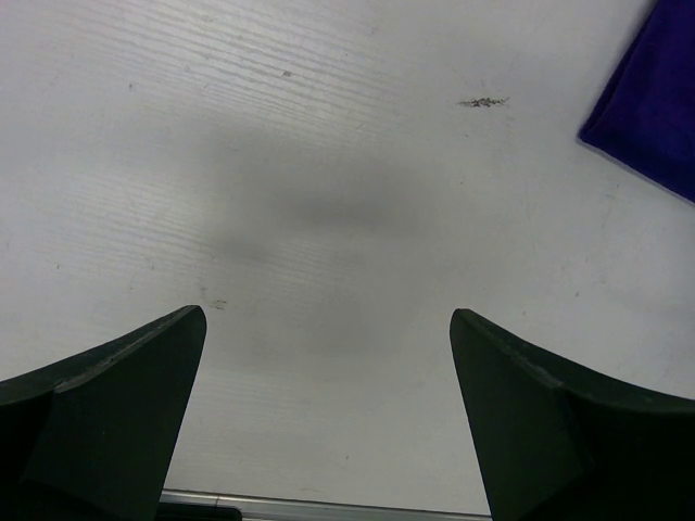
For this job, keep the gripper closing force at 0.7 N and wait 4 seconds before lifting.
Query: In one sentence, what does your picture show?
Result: It shows an open gripper above a mostly bare, pale, marked surface, with a piece of dark blue-purple cloth at the upper right.
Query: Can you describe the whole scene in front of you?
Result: I'm looking down at a pale, scuffed surface with a faint grain and a few dark marks. A deep blue-purple piece of fabric sits at the top right corner, and a metallic strip runs along the bottom edge. My two dark gripper fingers reach in from the lower left and lower right, with nothing between them.
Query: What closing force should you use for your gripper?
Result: I should use a closing force of 0.7 N.
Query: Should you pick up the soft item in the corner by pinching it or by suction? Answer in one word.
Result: Pinching
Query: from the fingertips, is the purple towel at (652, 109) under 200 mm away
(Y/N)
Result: N
